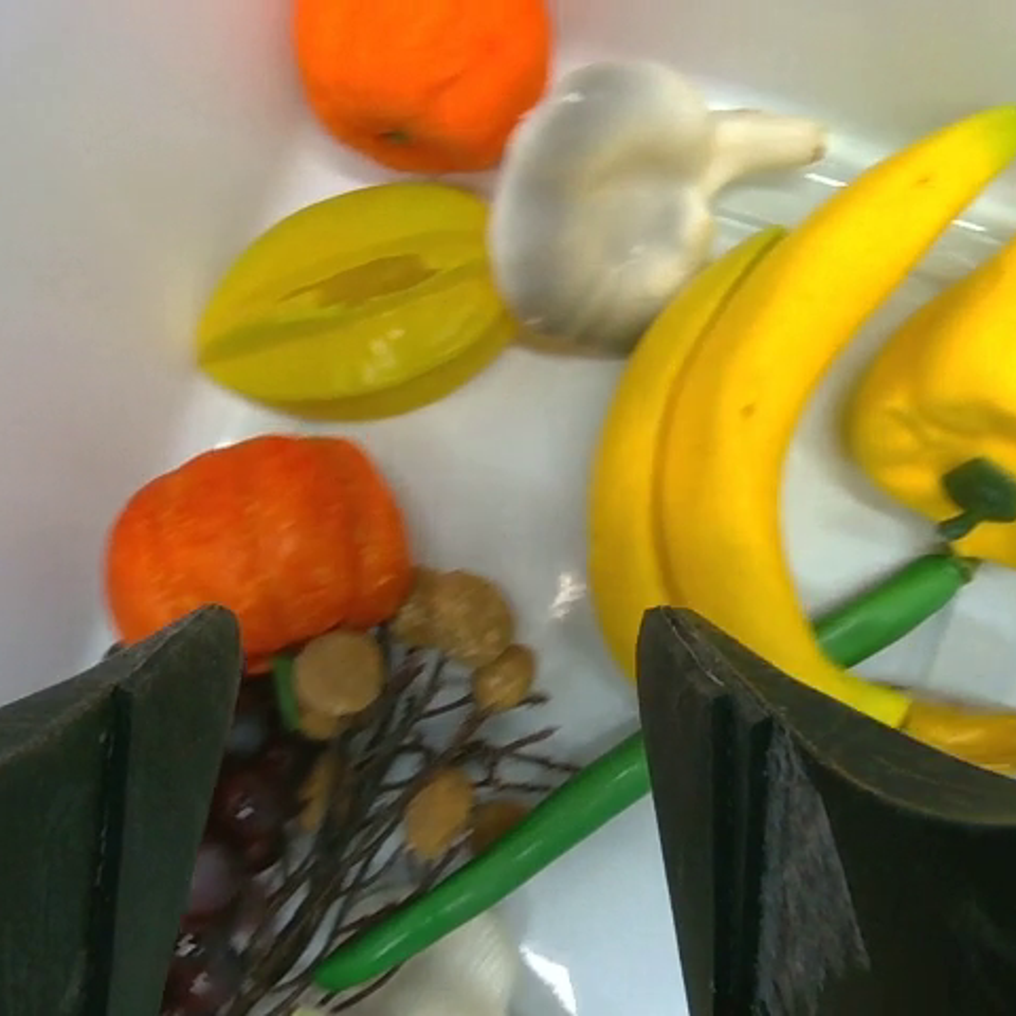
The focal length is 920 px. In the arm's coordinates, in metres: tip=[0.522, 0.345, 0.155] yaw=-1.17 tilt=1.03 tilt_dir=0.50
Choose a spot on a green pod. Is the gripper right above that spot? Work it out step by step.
Green pod: at (602, 786)
Spot straight below the gripper: (510, 633)
Offset right in the image ≈ 0.023 m
Offset up in the image ≈ -0.042 m
Image right, in the arm's axes = (cos(yaw), sin(yaw)) = (cos(-1.17), sin(-1.17)) = (0.390, -0.921)
Image up, in the arm's axes = (-sin(yaw), cos(yaw)) = (0.921, 0.390)
Move = offset right × image right + offset up × image up = 0.023 × (0.390, -0.921) + (-0.042) × (0.921, 0.390) = (-0.030, -0.038) m
Goal = tip + move = (0.522, 0.345) + (-0.030, -0.038) = (0.492, 0.307) m
Length of the move = √((-0.030)² + (-0.038)²) = 0.048 m
Lined up (within 0.02 m)? 0.048 ≥ 0.02, so no
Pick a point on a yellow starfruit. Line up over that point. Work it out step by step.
Yellow starfruit: at (350, 297)
Spot straight below the gripper: (510, 633)
Offset right in the image ≈ -0.039 m
Offset up in the image ≈ 0.088 m
Image right, in the arm's axes = (cos(yaw), sin(yaw)) = (cos(-1.17), sin(-1.17)) = (0.390, -0.921)
Image up, in the arm's axes = (-sin(yaw), cos(yaw)) = (0.921, 0.390)
Move = offset right × image right + offset up × image up = -0.039 × (0.390, -0.921) + 0.088 × (0.921, 0.390) = (0.066, 0.070) m
Goal = tip + move = (0.522, 0.345) + (0.066, 0.070) = (0.588, 0.415) m
Length of the move = √(0.066² + 0.070²) = 0.096 m
Already lined up (within 0.02 m)? 0.096 ≥ 0.02, so no
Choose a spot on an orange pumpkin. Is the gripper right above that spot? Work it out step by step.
Orange pumpkin: at (257, 542)
Spot straight below the gripper: (510, 633)
Offset right in the image ≈ -0.053 m
Offset up in the image ≈ 0.020 m
Image right, in the arm's axes = (cos(yaw), sin(yaw)) = (cos(-1.17), sin(-1.17)) = (0.390, -0.921)
Image up, in the arm's axes = (-sin(yaw), cos(yaw)) = (0.921, 0.390)
Move = offset right × image right + offset up × image up = -0.053 × (0.390, -0.921) + 0.020 × (0.921, 0.390) = (-0.002, 0.057) m
Goal = tip + move = (0.522, 0.345) + (-0.002, 0.057) = (0.520, 0.402) m
Length of the move = √((-0.002)² + 0.057²) = 0.057 m
Lined up (within 0.02 m)? 0.057 ≥ 0.02, so no
